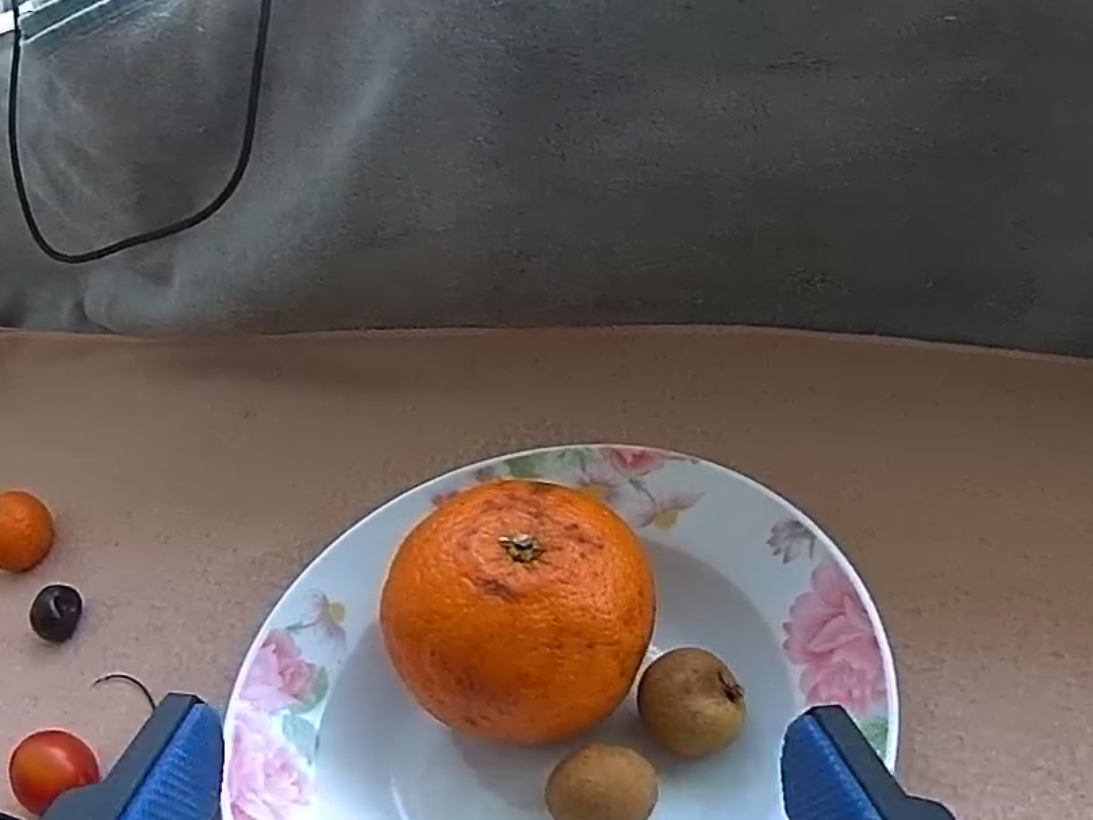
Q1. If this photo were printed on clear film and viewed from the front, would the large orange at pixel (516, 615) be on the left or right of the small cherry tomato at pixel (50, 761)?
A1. Right

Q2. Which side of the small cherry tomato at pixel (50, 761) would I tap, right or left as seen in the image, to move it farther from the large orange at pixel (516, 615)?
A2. Right

